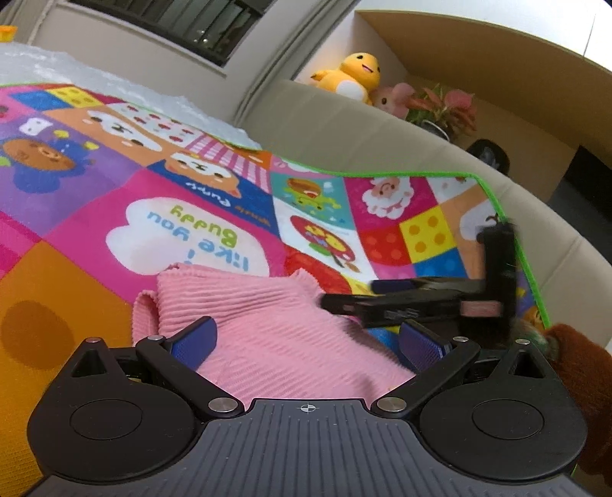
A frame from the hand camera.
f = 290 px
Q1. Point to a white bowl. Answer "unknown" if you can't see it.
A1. unknown

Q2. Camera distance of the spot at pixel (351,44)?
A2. 1155 millimeters

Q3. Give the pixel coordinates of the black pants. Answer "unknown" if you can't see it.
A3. unknown

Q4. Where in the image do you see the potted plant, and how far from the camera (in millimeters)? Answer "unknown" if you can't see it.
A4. (443,107), 749 millimeters

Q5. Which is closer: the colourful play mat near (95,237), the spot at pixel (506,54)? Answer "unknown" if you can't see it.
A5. the colourful play mat near (95,237)

